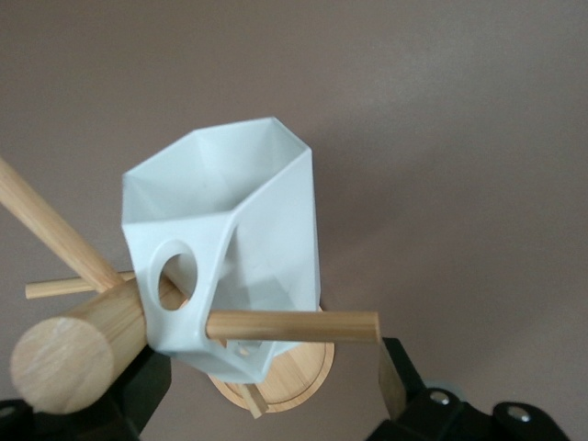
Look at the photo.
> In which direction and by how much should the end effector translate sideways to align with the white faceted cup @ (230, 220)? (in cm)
1.4 left
